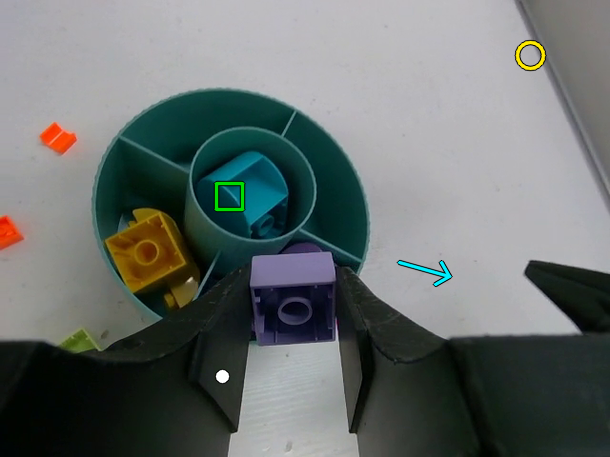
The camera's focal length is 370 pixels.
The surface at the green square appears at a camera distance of 7.1 inches.
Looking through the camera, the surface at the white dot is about 3.8 inches away.
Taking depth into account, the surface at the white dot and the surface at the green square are 4.0 inches apart.
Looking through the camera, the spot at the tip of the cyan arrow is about 13.7 inches away.
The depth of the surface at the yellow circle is 21.0 inches.
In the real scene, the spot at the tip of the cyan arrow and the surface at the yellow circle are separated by 15.7 inches, point to point.
